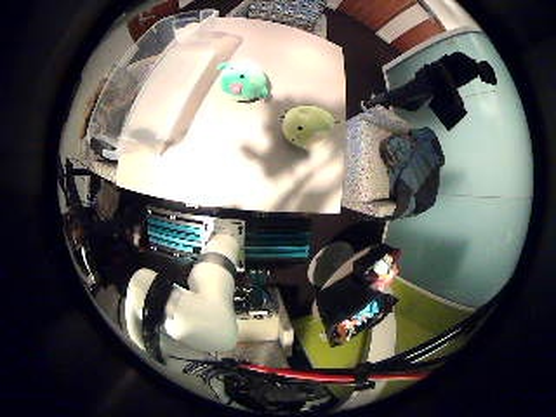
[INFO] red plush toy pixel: Not found
[INFO] yellow-green plush toy position in the image: <304, 124>
[INFO] the teal plush toy near <245, 82> camera distance: 26.4cm
